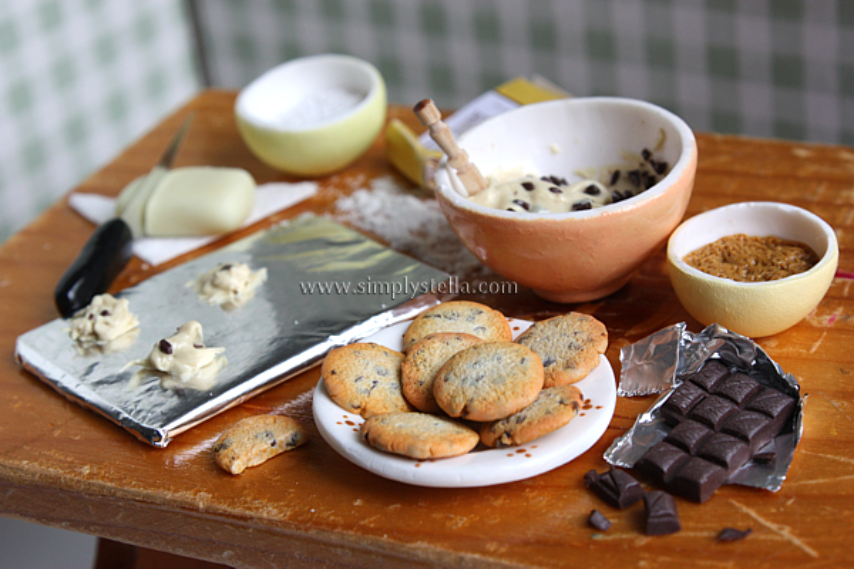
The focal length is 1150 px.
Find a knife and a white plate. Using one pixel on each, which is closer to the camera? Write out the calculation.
Knife: pixel (113, 239), depth ≈ 11.7 cm
White plate: pixel (483, 455), depth ≈ 8.5 cm
Compare the depths: 8.5 < 11.7
Closer: white plate
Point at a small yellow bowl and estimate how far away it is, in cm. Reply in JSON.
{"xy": [752, 296], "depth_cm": 9.4}
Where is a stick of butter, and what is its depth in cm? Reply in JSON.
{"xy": [194, 202], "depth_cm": 12.3}
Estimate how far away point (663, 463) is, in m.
0.09
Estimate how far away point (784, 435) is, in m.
0.09
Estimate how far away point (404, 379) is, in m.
0.09
